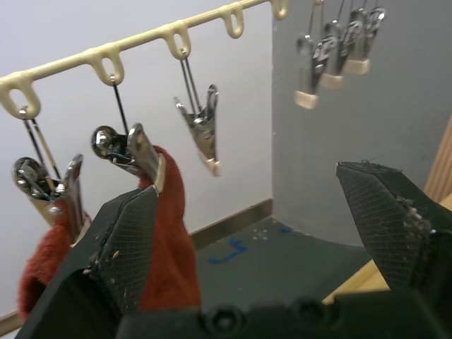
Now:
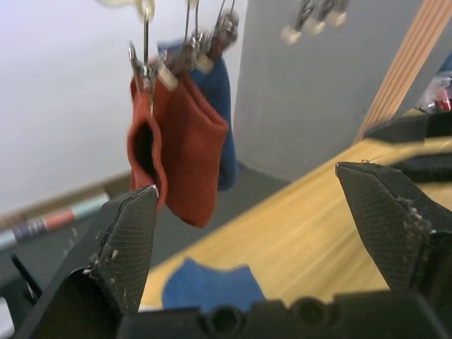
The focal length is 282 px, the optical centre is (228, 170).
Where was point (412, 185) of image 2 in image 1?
on the gripper
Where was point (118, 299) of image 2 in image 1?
on the gripper
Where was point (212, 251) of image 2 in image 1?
out of view
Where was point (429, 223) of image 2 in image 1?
on the gripper
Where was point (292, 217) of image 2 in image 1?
out of view
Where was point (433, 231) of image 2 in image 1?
on the gripper
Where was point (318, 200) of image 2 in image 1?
hidden
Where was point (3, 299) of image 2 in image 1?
out of view
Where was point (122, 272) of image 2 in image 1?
on the gripper
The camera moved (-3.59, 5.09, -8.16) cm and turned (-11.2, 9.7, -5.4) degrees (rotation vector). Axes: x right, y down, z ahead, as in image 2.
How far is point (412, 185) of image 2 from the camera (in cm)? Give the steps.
In image 1: it moves with the camera, so can't triangulate
Depth ~ 7.6 cm
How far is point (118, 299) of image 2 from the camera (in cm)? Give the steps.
In image 1: it moves with the camera, so can't triangulate
Depth ~ 6.8 cm
